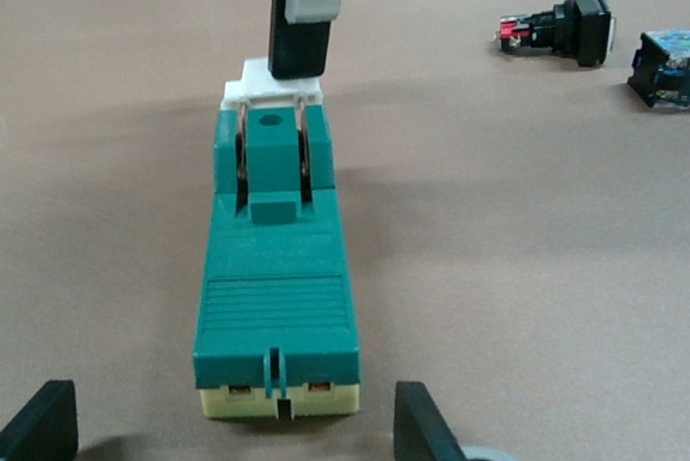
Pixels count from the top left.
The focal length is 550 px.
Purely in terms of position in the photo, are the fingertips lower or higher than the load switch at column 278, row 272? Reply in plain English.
In the photo, the fingertips appear lower than the load switch at column 278, row 272.

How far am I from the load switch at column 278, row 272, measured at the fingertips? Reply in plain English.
The straight-line distance between the gripper tips and the load switch at column 278, row 272 is 46 millimeters.

